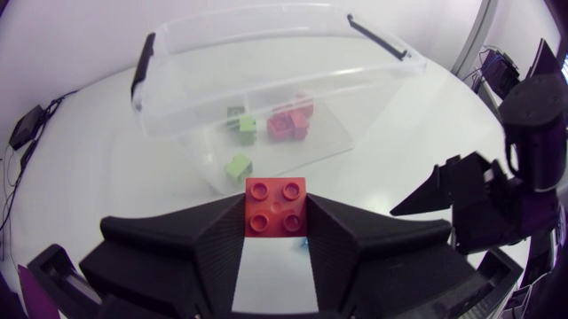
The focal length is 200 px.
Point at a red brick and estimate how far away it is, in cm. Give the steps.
Location: (275, 206)
Opposite edges: (275, 178), (275, 237)
Span in the image = 237 - 178 = 59 px
Actual span ≈ 3.0 cm
Distance = focal length × actual span / span in the image = 200 × 3.0 / 59 = 10.2 cm
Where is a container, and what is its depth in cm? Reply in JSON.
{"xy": [248, 20], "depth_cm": 23.1}
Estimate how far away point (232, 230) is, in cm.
7.2
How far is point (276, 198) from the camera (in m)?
0.097
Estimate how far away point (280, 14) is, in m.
0.240
